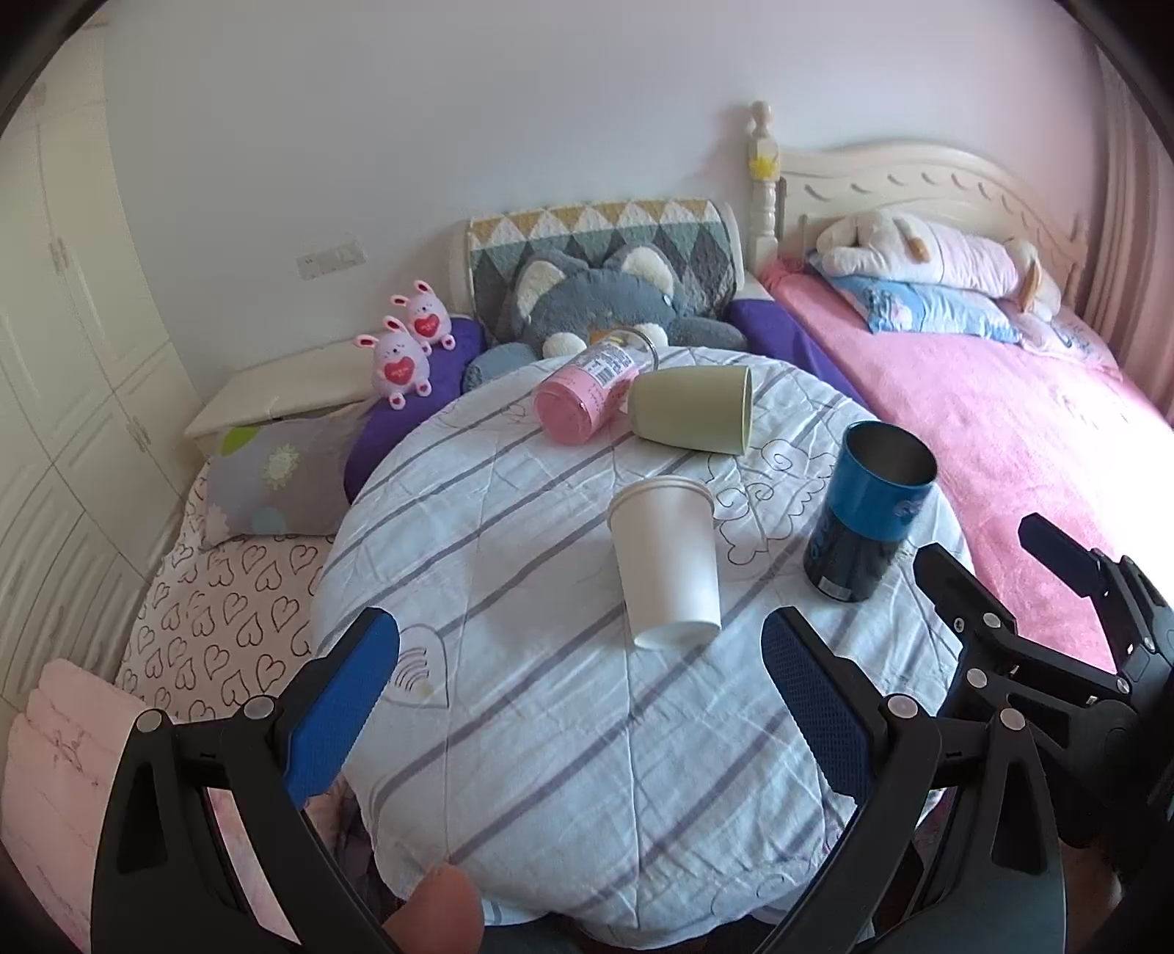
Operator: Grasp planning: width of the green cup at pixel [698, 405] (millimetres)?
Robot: approx. 71mm
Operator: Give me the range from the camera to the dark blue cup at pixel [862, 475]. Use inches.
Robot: approx. 8.5in
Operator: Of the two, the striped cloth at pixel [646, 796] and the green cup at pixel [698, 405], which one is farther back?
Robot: the green cup
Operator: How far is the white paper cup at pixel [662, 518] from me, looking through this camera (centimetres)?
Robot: approx. 27.2cm
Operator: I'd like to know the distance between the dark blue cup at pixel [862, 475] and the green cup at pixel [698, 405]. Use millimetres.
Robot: approx. 168mm
